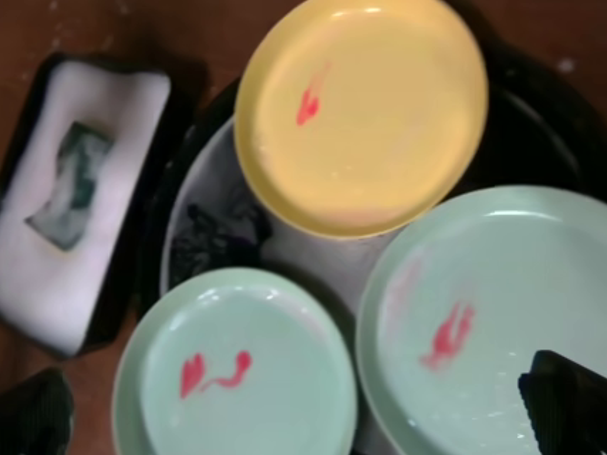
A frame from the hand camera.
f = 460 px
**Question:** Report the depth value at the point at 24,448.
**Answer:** 7.8 centimetres

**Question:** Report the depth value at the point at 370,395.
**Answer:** 29.9 centimetres

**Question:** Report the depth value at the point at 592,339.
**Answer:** 26.9 centimetres

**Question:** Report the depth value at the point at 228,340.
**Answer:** 36.0 centimetres

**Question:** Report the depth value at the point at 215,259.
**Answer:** 38.6 centimetres

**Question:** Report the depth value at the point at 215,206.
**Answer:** 39.6 centimetres

